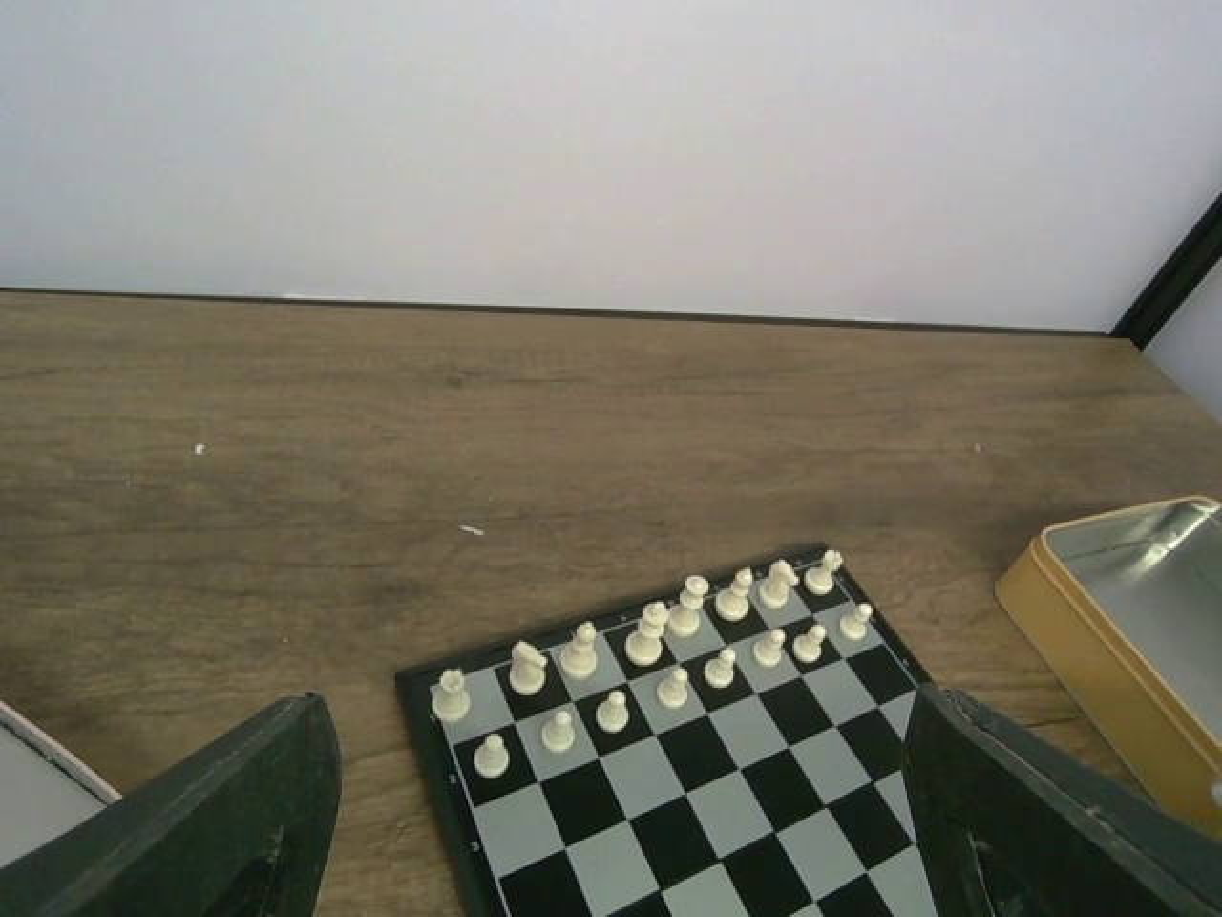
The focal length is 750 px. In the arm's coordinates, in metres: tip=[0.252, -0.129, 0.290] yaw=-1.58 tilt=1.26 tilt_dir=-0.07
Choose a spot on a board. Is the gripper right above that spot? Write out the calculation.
Board: at (753, 801)
Spot straight below the gripper: below the picture
Offset right in the picture ≈ 0.112 m
Offset up in the picture ≈ 0.106 m
Picture right, in the arm's axes = (cos(yaw), sin(yaw)) = (cos(-1.58), sin(-1.58)) = (-0.009, -1.000)
Picture up, in the arm's axes = (-sin(yaw), cos(yaw)) = (1.000, -0.009)
Move = offset right × picture right + offset up × picture up = 0.112 × (-0.009, -1.000) + 0.106 × (1.000, -0.009) = (0.105, -0.113) m
Goal = tip + move = (0.252, -0.129) + (0.105, -0.113) = (0.357, -0.242) m
Length of the move = √(0.105² + (-0.113)²) = 0.154 m
Lined up (within 0.02 m)? 0.154 ≥ 0.02, so no
